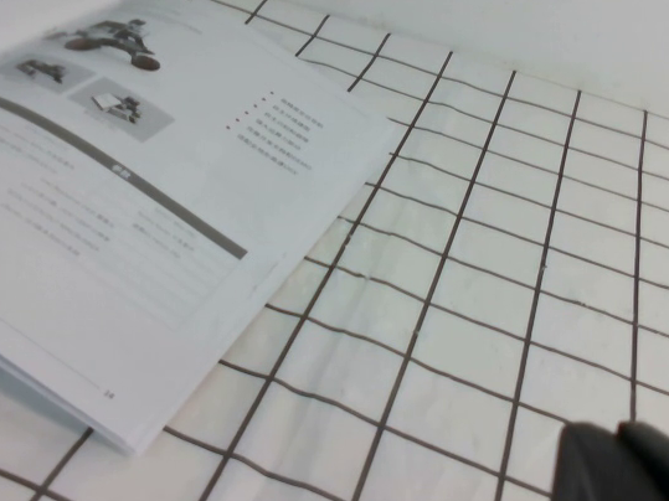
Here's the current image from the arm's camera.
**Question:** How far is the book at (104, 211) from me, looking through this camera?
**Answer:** ~32.5 centimetres

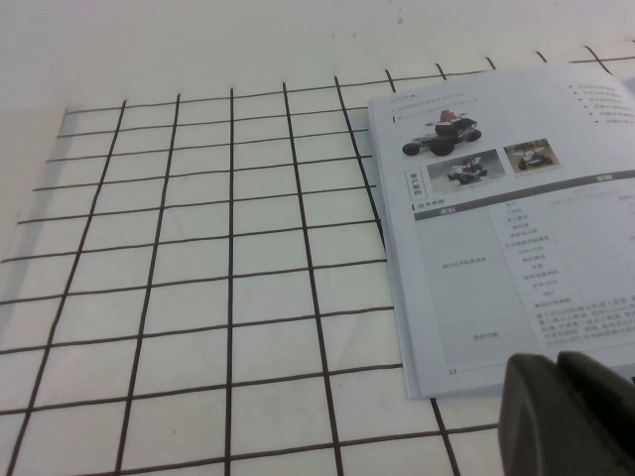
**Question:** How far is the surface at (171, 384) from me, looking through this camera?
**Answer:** ~31.8 centimetres

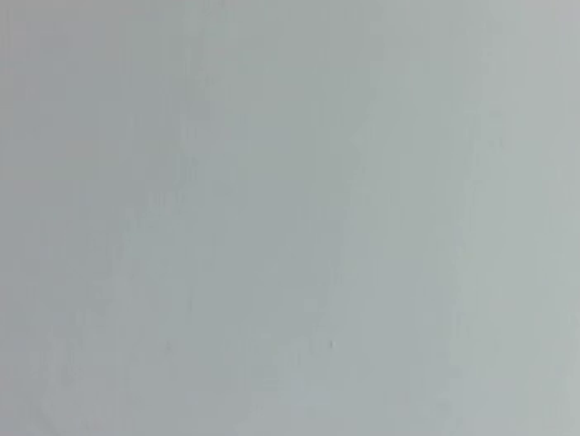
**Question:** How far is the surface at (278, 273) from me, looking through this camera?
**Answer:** ~55.2 centimetres

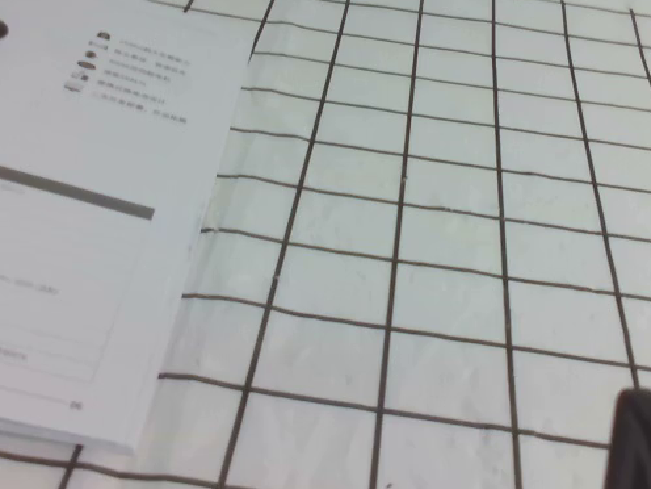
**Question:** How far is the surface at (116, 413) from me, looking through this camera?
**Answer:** ~27.9 centimetres

